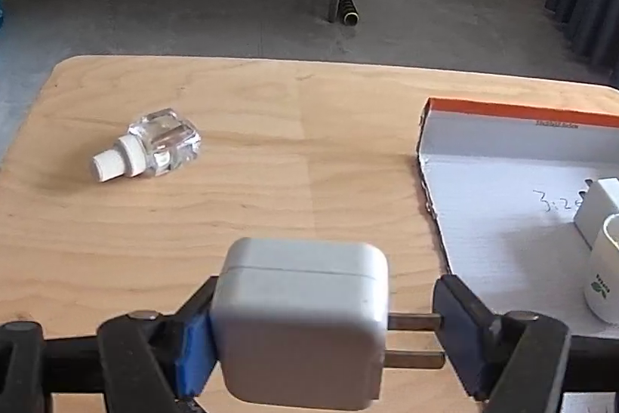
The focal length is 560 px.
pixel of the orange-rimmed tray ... column 556, row 129
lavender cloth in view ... no
